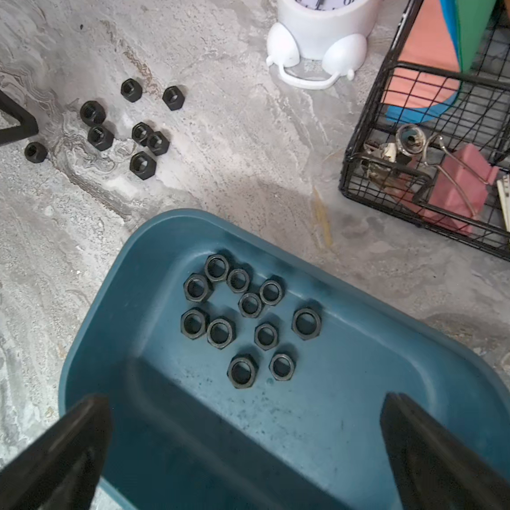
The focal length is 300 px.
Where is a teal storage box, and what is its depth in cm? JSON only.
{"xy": [346, 438], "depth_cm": 20.9}
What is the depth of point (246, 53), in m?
0.286
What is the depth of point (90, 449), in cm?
8.4
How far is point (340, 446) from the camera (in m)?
0.209
